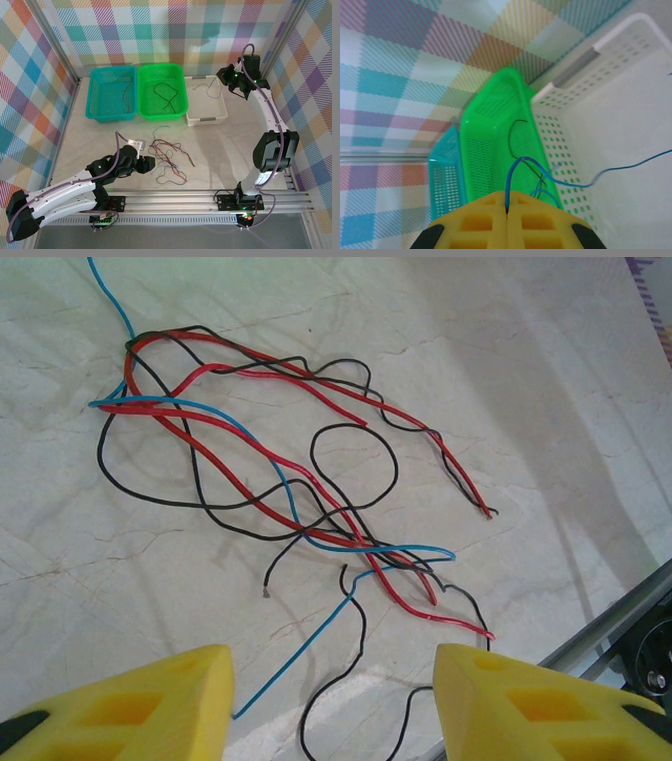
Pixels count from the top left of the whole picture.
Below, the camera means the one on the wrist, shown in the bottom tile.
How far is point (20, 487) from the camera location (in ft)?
0.537

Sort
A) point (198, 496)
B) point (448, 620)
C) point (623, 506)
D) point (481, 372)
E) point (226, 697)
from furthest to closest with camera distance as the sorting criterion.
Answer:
point (623, 506) → point (481, 372) → point (448, 620) → point (198, 496) → point (226, 697)

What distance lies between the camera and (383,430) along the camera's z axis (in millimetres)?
261

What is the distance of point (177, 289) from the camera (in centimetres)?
21.6

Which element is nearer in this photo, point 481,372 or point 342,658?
point 342,658

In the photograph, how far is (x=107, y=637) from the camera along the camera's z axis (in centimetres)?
16.6

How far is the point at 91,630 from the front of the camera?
6.46 inches

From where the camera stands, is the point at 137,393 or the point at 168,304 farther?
the point at 168,304

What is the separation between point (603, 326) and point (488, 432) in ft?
0.881

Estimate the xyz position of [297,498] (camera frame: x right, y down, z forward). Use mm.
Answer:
(-17, -6, 222)

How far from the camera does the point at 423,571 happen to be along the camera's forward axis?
0.250 metres

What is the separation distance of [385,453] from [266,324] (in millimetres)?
103

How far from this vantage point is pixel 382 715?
215 mm

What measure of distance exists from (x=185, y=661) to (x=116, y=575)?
111mm

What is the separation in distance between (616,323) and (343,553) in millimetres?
469

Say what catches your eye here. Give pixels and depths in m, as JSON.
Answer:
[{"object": "pale marble tabletop", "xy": [546, 372], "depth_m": 0.372}]

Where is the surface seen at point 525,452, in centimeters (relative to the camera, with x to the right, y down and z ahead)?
(15.6, -4.6, 32.8)

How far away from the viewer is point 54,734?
58 millimetres
